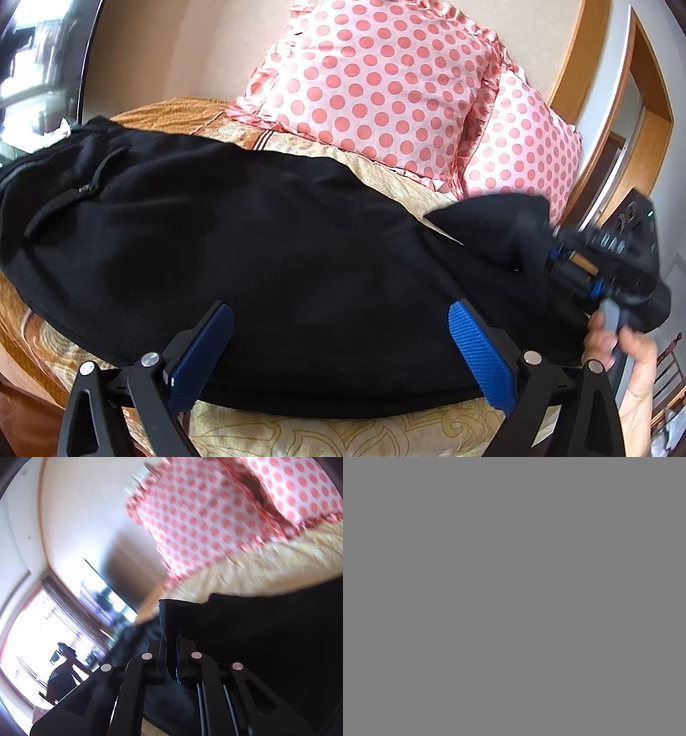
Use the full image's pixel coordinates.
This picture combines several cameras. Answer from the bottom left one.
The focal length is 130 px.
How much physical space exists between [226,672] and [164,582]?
0.64 metres

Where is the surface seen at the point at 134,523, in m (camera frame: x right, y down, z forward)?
(-0.192, -0.380, 0.596)

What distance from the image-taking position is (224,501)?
27.7 cm

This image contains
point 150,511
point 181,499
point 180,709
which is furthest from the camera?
point 150,511

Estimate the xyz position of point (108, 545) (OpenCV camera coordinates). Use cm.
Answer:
(-43.6, -35.7, 79.5)

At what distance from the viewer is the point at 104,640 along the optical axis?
220.7 cm

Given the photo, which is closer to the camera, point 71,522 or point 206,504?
point 206,504

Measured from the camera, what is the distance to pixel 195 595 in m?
0.35

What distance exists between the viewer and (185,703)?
0.14 metres

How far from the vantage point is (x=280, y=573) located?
175 millimetres

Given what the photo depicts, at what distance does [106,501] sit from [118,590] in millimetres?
631

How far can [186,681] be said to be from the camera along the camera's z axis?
2.54 inches

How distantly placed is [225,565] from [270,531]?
0.17 m

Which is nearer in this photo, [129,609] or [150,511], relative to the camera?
[150,511]

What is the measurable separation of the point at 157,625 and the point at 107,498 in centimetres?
71.7

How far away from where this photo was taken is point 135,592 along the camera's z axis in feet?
3.54

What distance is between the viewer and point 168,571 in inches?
29.59
